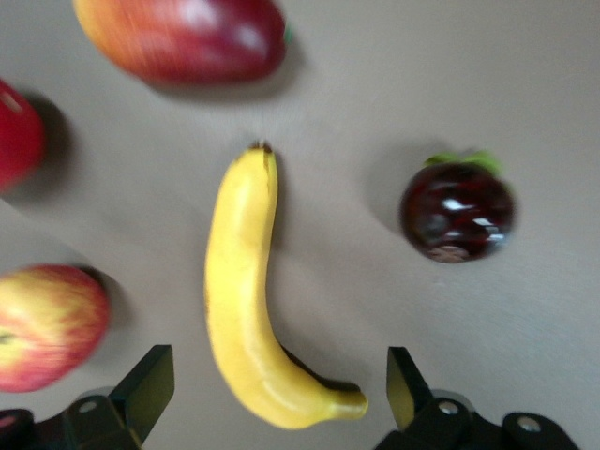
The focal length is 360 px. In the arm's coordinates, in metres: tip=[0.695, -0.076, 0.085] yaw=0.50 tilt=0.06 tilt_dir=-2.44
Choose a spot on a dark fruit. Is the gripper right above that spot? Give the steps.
Dark fruit: at (457, 210)
Spot straight below the gripper: (296, 305)
Offset right in the picture ≈ 0.089 m
Offset up in the picture ≈ 0.067 m
Picture right, in the arm's axes = (cos(yaw), sin(yaw)) = (cos(0.50), sin(0.50)) = (0.878, 0.479)
Picture up, in the arm's axes = (-sin(yaw), cos(yaw)) = (-0.479, 0.878)
Move = offset right × picture right + offset up × picture up = 0.089 × (0.878, 0.479) + 0.067 × (-0.479, 0.878) = (0.046, 0.101) m
Target = tip + move = (0.695, -0.076) + (0.046, 0.101) = (0.741, 0.025) m
Length of the move = √(0.046² + 0.101²) = 0.111 m
Lined up (within 0.02 m)? 0.111 ≥ 0.02, so no
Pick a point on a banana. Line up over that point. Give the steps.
Banana: at (274, 388)
Spot straight below the gripper: (296, 305)
Offset right in the picture ≈ -0.012 m
Offset up in the picture ≈ -0.043 m
Picture right, in the arm's axes = (cos(yaw), sin(yaw)) = (cos(0.50), sin(0.50)) = (0.878, 0.479)
Picture up, in the arm's axes = (-sin(yaw), cos(yaw)) = (-0.479, 0.878)
Move = offset right × picture right + offset up × picture up = -0.012 × (0.878, 0.479) + (-0.043) × (-0.479, 0.878) = (0.010, -0.044) m
Target = tip + move = (0.695, -0.076) + (0.010, -0.044) = (0.705, -0.120) m
Length of the move = √(0.010² + (-0.044)²) = 0.045 m
Lined up before moving (within 0.02 m)? 0.045 ≥ 0.02, so no
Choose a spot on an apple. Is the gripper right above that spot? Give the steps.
Apple: at (54, 309)
Spot straight below the gripper: (296, 305)
Offset right in the picture ≈ -0.135 m
Offset up in the picture ≈ 0.013 m
Picture right, in the arm's axes = (cos(yaw), sin(yaw)) = (cos(0.50), sin(0.50)) = (0.878, 0.479)
Picture up, in the arm's axes = (-sin(yaw), cos(yaw)) = (-0.479, 0.878)
Move = offset right × picture right + offset up × picture up = -0.135 × (0.878, 0.479) + 0.013 × (-0.479, 0.878) = (-0.125, -0.053) m
Target = tip + move = (0.695, -0.076) + (-0.125, -0.053) = (0.570, -0.129) m
Length of the move = √((-0.125)² + (-0.053)²) = 0.136 m
Lined up (within 0.02 m)? 0.136 ≥ 0.02, so no
